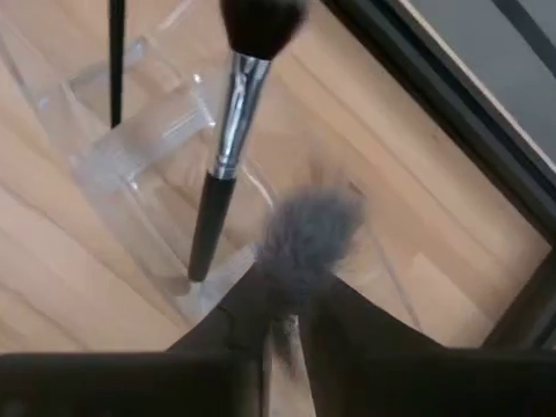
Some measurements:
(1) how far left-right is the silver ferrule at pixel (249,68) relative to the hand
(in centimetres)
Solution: Left: 1 cm.
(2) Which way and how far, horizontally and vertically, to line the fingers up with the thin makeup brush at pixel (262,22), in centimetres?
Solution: Left: 1 cm / up: 7 cm.
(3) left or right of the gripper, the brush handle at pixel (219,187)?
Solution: Left.
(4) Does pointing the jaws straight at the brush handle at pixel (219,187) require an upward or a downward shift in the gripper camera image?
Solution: Up.
